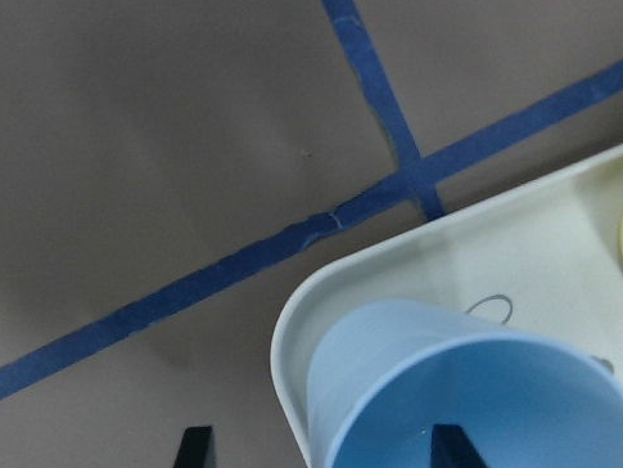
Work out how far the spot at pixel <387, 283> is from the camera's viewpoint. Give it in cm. 20.4cm
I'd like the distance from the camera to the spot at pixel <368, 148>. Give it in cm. 20.3cm
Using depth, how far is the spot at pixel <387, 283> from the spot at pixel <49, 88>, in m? 0.127m
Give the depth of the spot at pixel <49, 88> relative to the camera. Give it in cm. 18.3cm
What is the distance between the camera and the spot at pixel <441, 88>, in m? 0.205m
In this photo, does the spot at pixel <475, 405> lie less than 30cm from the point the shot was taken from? yes
